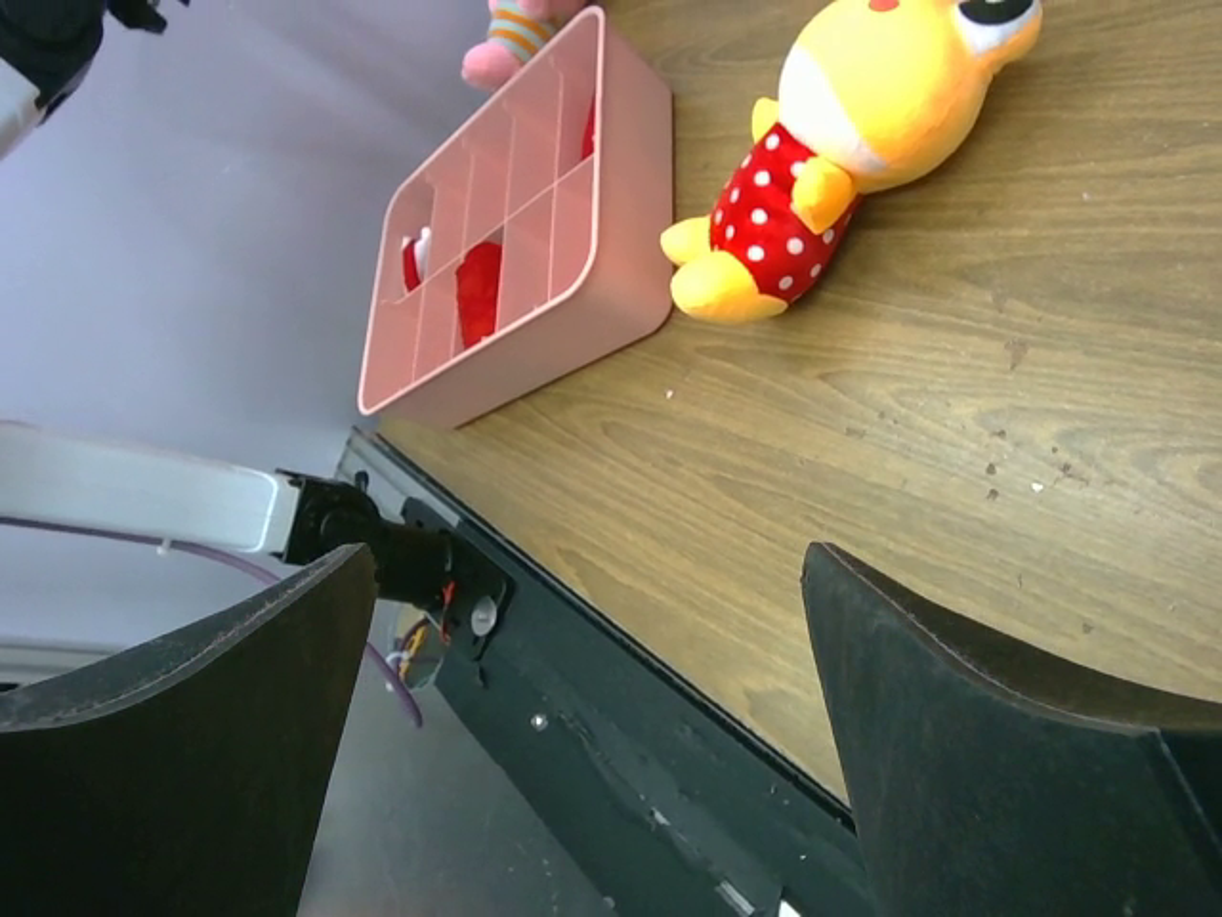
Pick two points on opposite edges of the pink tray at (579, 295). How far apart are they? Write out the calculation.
Real span ≈ 34.0 cm
Opposite edges: (363, 413), (670, 121)
Apparent span = √((670 - 363)² + (413 - 121)²) = 424 px
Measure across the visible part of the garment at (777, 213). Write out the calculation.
Real span ≈ 6.8 cm
Opposite edges: (732, 177), (832, 257)
Apparent span = √((832 - 732)² + (257 - 177)²) = 128 px
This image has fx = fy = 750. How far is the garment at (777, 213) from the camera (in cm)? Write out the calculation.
Distance from the camera = focal length · real span / apparent span = 750 · 6.8 / 128 = 39.8 cm
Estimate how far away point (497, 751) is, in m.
0.524
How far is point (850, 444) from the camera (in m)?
0.384
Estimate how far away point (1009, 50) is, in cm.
32.3
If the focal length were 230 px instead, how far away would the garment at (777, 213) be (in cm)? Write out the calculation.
Distance from the camera = focal length · real span / apparent span = 230 · 6.8 / 128 = 12.2 cm
